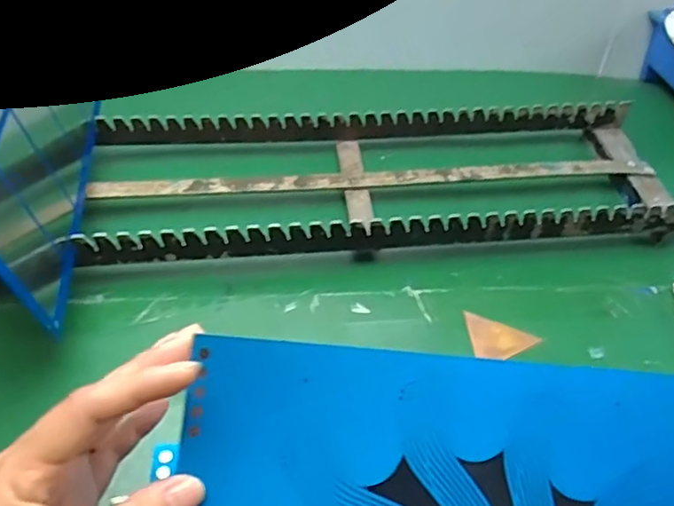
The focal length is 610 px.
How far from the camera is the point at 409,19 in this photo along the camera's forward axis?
0.780 meters

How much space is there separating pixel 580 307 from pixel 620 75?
1.381ft

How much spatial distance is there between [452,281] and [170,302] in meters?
0.212

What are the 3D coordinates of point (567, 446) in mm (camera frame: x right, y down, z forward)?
(106, 89, 279)

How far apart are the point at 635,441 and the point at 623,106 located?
0.412 m

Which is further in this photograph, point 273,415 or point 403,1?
point 403,1

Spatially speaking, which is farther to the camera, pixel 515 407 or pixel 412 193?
pixel 412 193

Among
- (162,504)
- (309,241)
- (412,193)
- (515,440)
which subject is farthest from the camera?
(412,193)

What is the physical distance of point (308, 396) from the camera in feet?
0.891

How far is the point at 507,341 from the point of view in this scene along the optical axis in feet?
1.398

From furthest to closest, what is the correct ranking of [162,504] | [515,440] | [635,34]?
[635,34] > [515,440] > [162,504]

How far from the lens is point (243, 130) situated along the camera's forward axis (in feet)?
1.862

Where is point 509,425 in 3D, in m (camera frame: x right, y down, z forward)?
(0.079, 0.079, 0.278)

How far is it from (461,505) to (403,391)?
0.055 meters

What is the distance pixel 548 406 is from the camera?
0.923ft

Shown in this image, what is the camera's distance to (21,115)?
2.620 feet

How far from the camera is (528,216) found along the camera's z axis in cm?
47.0

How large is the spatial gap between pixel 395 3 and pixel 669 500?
0.664 meters

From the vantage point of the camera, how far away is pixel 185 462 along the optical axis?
0.857 ft

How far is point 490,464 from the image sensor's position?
0.274m

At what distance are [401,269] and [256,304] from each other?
117 millimetres

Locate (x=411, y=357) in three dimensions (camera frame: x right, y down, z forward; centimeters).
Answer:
(3.4, 4.8, 28.0)
